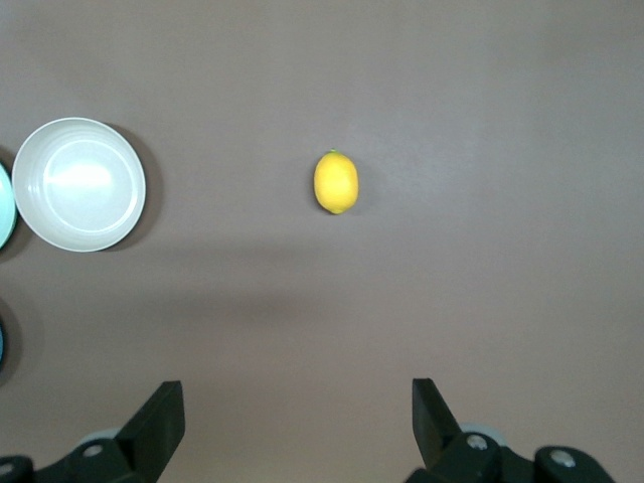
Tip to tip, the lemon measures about 0.088 m.
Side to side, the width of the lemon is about 0.062 m.
